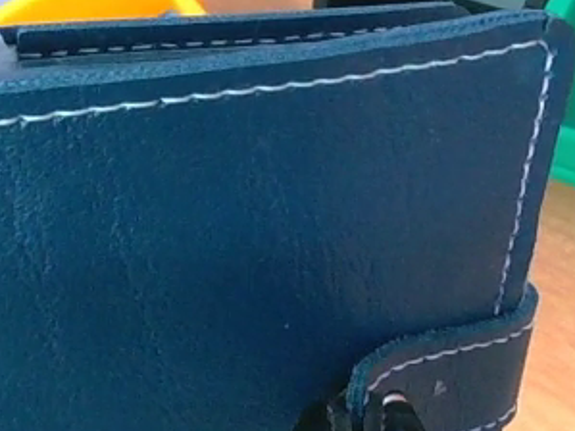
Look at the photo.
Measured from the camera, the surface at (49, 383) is 8.7 cm away.
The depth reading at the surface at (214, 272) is 8.2 cm.
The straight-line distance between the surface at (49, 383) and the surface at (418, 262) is 4.4 cm.
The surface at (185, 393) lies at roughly 9.0 cm from the camera.
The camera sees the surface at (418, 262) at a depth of 8.9 cm.
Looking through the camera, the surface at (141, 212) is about 7.7 cm away.
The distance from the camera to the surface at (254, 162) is 7.7 cm.
